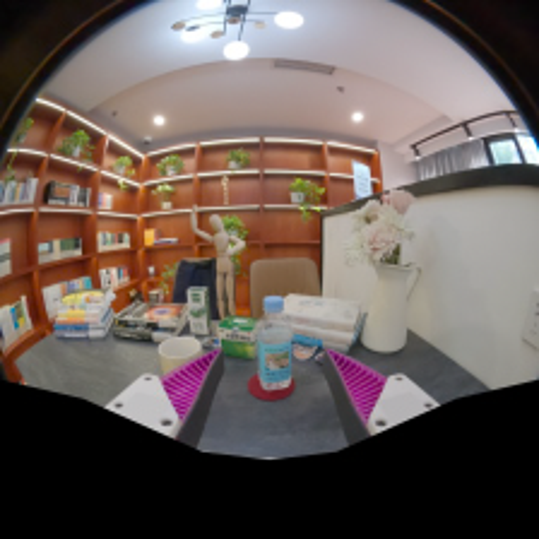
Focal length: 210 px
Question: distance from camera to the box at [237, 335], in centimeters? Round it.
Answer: approx. 44 centimeters

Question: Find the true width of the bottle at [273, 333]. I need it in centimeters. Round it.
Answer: approx. 5 centimeters

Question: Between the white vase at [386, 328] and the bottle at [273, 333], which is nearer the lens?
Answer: the bottle

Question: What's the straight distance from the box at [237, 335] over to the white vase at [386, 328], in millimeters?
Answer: approx. 334 millimeters

